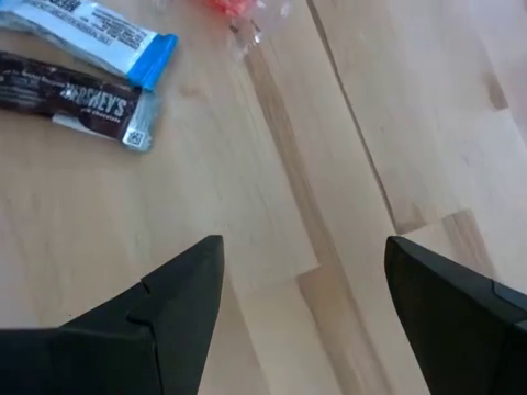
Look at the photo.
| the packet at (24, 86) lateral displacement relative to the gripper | left by 5.1 in |
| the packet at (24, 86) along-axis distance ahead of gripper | 3.0 in |
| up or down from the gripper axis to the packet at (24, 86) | up |
